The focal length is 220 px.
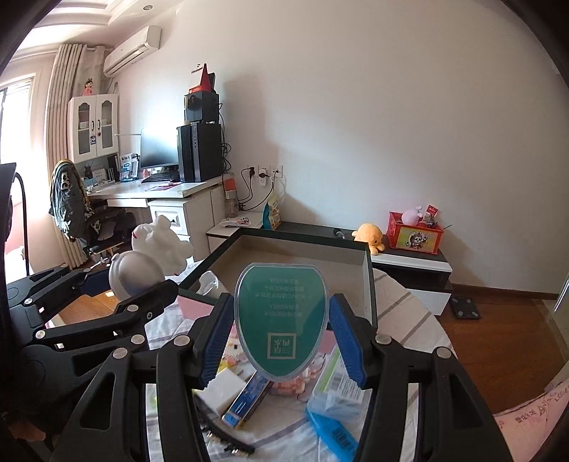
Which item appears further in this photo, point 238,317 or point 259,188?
point 259,188

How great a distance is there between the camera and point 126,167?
1736 mm

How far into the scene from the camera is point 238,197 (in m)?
1.54

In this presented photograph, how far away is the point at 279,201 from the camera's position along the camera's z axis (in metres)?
1.49

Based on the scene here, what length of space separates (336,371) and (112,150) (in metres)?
2.66

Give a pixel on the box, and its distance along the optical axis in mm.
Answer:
(370, 281), 326 mm

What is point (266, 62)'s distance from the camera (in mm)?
1101

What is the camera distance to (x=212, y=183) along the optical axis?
129.0cm

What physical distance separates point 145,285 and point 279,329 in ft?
0.31

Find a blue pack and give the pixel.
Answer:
[334, 432]

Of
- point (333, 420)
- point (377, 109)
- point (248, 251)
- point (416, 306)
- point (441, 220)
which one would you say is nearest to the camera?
point (333, 420)

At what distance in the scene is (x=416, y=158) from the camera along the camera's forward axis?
1.10 m

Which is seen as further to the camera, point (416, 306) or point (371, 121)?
point (371, 121)

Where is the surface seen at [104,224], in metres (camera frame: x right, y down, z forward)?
(-1.423, -0.153, 1.339)

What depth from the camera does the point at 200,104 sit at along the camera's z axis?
107.7 centimetres

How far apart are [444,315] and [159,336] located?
1593mm

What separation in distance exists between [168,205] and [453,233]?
1861mm

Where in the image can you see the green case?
(281, 318)

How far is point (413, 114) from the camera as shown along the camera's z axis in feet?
3.26

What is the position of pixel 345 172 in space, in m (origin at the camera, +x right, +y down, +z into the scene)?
(0.406, -0.444, 1.288)
